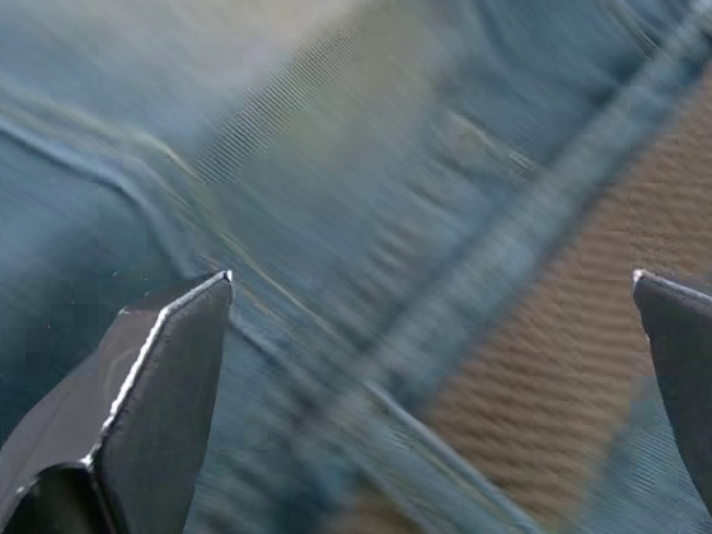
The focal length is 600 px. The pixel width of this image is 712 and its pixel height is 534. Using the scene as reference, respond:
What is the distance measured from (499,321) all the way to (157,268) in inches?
2.92

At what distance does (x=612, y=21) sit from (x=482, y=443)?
15.5 centimetres

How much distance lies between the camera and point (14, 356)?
0.341 ft

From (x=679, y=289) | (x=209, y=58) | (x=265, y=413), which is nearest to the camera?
(x=679, y=289)

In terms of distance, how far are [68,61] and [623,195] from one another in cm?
14.4

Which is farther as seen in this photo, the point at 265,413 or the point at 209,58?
the point at 209,58

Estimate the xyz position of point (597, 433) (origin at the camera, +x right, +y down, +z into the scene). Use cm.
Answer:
(5.1, 3.5, 12.3)

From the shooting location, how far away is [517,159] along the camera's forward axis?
15.8cm

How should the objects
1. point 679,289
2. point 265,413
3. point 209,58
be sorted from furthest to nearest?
point 209,58 → point 265,413 → point 679,289

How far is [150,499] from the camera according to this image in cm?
7.1

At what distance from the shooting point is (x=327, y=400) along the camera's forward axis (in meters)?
0.12

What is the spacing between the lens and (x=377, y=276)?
0.13 metres

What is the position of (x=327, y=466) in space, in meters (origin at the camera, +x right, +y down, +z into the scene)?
(-0.005, 0.037, 0.112)

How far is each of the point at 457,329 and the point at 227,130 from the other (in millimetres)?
71

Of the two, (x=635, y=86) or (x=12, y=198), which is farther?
(x=635, y=86)

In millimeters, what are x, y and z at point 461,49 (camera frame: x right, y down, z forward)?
(31, -64, 172)

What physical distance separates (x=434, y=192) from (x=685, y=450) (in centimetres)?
8.3

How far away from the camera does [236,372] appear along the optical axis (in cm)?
11.7

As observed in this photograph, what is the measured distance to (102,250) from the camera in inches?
4.68

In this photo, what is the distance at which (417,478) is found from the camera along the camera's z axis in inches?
4.41

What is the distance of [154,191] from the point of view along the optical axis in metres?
0.13

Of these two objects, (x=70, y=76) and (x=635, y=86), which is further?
(x=635, y=86)
